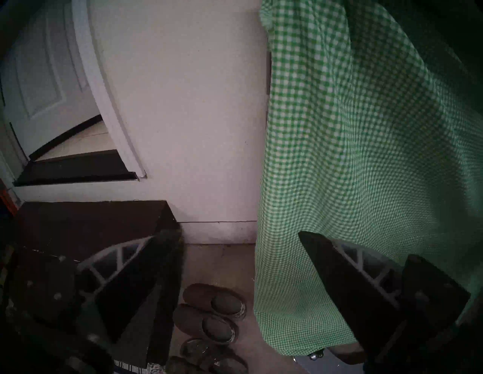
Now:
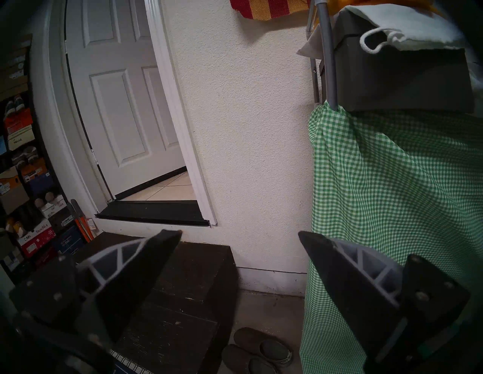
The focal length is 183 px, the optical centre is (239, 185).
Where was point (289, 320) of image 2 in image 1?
[239, 269]
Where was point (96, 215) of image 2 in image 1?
[14, 183]
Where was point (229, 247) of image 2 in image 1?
[165, 202]
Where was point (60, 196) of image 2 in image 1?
out of view
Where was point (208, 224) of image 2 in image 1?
[134, 177]
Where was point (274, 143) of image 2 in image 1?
[212, 62]
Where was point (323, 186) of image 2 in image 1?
[286, 90]
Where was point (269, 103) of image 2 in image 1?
[205, 7]
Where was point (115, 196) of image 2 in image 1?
[29, 157]
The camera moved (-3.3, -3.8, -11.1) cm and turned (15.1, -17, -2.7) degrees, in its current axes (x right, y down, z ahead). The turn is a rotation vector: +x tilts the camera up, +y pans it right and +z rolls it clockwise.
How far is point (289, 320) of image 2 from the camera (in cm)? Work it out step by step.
Same point in image 1: (239, 269)
Lens distortion: too large to triangulate
Estimated depth: about 77.5 cm
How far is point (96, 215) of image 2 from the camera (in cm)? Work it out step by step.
Same point in image 1: (14, 183)
Lens distortion: too large to triangulate
Estimated depth: about 108.1 cm
